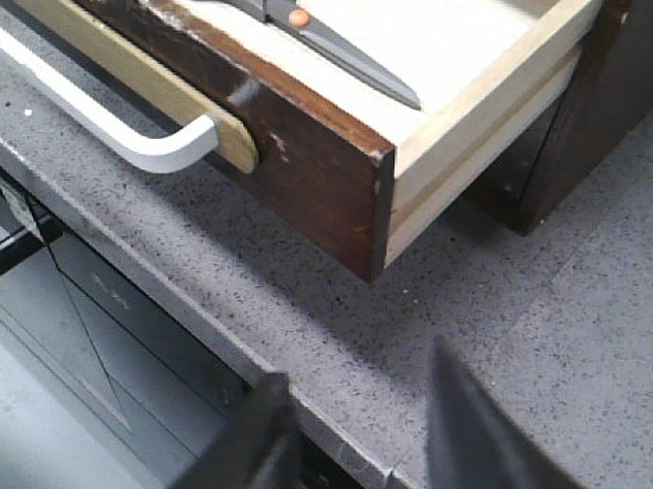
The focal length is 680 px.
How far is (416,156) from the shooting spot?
0.234 metres

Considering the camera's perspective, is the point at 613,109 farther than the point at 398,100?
Yes

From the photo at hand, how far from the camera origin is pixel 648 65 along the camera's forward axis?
391mm

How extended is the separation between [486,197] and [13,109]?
0.320 meters

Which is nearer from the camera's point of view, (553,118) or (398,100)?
(398,100)

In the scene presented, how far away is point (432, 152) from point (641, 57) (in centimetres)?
19.3

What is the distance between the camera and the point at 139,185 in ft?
1.426

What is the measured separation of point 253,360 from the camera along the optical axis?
0.371 meters

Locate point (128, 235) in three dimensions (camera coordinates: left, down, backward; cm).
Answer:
(11.7, -0.5, -41.3)

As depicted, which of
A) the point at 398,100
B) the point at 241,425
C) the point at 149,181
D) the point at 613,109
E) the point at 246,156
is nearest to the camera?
the point at 241,425

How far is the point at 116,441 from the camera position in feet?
3.985

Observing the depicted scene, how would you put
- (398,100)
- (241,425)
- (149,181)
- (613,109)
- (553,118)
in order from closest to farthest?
(241,425) → (398,100) → (553,118) → (613,109) → (149,181)

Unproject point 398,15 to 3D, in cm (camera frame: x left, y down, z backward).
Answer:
(-3.8, -12.1, -35.9)

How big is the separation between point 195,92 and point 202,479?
213 mm

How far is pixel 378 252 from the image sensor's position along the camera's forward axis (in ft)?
0.840

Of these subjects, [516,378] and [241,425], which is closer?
[241,425]

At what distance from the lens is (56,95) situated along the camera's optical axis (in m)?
0.281

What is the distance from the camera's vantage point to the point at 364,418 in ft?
1.149

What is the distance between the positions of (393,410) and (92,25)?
23.0 cm

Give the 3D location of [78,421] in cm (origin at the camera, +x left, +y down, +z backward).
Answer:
(43.6, 31.2, -123.9)

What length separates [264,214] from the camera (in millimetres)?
425

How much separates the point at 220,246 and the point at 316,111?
20.3cm

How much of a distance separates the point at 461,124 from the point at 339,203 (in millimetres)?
54
